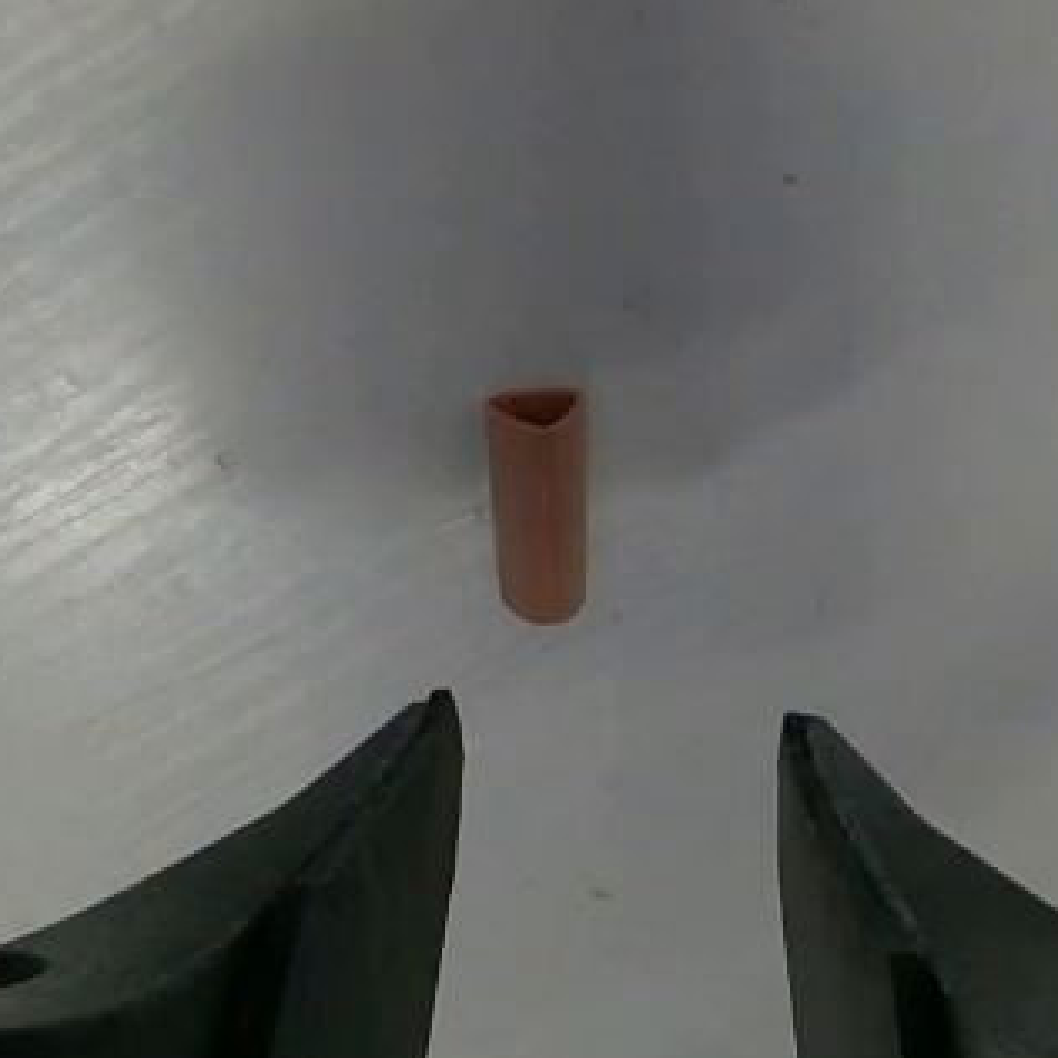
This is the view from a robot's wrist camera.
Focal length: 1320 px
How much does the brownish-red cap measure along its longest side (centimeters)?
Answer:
3.2 centimetres
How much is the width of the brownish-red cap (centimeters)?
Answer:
1.2 centimetres
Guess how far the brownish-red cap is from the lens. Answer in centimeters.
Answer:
17.1 centimetres
